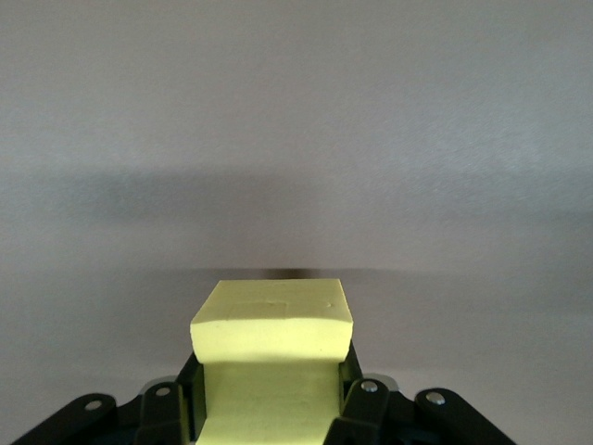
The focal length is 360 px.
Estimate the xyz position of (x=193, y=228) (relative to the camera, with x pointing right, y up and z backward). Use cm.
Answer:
(-6.4, -0.3, -21.8)

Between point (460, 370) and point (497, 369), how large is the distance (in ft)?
0.077

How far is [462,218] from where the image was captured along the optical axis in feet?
0.699

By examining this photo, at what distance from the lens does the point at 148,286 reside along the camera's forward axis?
0.732ft

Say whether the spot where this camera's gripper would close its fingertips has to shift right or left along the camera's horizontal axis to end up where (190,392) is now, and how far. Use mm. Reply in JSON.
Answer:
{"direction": "left", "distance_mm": 26}

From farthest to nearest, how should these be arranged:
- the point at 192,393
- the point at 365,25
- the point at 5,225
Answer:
1. the point at 5,225
2. the point at 365,25
3. the point at 192,393

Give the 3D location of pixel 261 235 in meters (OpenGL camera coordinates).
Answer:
(-0.022, -0.007, -0.217)

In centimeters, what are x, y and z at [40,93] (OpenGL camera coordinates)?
(-15.2, 7.7, -20.9)

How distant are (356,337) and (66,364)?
189mm

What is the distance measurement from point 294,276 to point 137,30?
0.169 meters

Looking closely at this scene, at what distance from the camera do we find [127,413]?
0.360ft

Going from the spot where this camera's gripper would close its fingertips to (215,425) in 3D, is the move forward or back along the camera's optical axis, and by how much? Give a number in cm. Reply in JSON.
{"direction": "back", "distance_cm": 3.3}

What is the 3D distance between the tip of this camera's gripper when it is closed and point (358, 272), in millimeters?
79

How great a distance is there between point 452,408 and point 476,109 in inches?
6.60

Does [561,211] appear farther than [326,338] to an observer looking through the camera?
Yes

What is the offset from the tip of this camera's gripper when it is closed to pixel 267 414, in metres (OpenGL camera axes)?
(-0.001, -0.010, 0.034)

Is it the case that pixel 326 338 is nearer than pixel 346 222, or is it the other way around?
pixel 326 338

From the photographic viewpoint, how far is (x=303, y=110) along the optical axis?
0.679 ft

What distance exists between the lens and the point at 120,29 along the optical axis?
0.203 m

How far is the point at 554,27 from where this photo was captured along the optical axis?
0.198 m

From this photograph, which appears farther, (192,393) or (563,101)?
(563,101)

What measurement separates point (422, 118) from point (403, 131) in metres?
0.013

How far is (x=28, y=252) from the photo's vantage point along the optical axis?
0.222 meters

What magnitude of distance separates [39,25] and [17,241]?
12.9cm

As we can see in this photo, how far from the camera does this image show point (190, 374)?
12.6cm

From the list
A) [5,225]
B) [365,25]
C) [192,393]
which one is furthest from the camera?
[5,225]

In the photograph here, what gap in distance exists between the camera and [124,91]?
20.8 cm
